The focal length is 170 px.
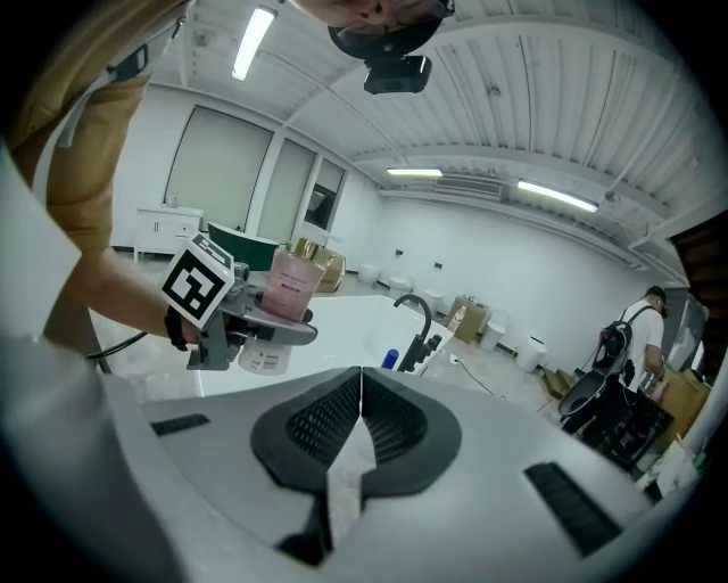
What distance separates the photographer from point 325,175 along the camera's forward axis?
3.440 meters

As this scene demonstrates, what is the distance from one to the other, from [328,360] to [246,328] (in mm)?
1150

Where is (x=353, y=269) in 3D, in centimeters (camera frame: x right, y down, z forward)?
(-33.5, -48.0, 483.2)

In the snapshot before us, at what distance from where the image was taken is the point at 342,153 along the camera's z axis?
3.145 m

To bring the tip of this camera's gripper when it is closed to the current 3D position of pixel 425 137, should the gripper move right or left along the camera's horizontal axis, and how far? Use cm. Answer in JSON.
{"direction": "right", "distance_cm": 92.6}

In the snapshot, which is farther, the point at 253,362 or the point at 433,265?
the point at 433,265

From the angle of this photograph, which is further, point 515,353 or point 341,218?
point 341,218

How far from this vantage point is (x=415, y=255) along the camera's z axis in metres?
4.011

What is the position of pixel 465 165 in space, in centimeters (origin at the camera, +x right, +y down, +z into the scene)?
(170.5, -204.0, 230.8)

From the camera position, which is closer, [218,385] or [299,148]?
[218,385]

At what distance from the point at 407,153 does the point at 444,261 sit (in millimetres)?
2286

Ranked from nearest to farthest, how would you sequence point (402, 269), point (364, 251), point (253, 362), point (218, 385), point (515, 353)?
1. point (253, 362)
2. point (218, 385)
3. point (515, 353)
4. point (402, 269)
5. point (364, 251)

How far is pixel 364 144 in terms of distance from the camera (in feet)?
8.984

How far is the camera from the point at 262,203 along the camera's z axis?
107.91 inches

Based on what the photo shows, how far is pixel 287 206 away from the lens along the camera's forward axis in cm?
320.7

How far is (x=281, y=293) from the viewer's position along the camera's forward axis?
194 millimetres

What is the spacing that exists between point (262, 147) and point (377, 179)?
2707 mm

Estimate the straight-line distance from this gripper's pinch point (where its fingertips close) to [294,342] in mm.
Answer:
123

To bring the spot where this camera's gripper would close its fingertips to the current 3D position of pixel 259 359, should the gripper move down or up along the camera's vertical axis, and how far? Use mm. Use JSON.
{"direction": "down", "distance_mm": 48}

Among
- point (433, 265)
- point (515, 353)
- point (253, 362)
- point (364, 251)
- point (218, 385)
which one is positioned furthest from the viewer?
point (364, 251)

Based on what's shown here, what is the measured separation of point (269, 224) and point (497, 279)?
465.4cm

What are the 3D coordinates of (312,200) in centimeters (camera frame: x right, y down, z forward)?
(-117.9, -190.6, 352.6)

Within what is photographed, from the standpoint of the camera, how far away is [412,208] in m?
4.045

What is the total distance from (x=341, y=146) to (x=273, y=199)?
1804mm

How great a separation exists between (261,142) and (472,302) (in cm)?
480.9

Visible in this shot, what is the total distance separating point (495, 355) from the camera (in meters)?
2.369

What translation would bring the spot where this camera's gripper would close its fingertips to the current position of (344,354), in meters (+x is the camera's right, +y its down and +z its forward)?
(-0.162, 0.502, 1.224)
